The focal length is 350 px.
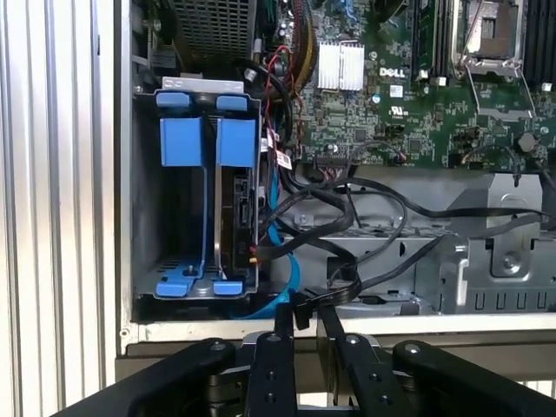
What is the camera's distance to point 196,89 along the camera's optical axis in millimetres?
189

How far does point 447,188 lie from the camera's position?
37.4 cm

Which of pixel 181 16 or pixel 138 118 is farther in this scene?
pixel 181 16

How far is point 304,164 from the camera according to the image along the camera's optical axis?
34.3 centimetres

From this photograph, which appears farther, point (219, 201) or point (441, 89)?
point (441, 89)

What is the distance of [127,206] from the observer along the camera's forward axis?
181mm

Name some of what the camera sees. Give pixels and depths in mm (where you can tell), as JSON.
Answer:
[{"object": "green board", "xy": [417, 95], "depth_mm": 348}, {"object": "blue wire", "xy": [294, 275]}, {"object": "disk", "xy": [238, 204], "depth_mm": 201}]

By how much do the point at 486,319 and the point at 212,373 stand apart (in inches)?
7.33

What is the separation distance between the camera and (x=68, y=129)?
32.3 centimetres

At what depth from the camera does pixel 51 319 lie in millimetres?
328

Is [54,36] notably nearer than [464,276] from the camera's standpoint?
No

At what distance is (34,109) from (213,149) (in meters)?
0.223

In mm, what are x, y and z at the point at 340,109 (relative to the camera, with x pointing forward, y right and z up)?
(339, 62, 102)

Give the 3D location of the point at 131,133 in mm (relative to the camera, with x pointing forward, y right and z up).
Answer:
(180, -77, 42)

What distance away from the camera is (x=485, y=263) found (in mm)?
282

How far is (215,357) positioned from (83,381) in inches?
12.73

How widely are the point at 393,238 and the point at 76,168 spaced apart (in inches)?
11.63

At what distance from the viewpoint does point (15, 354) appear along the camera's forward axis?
0.324 meters
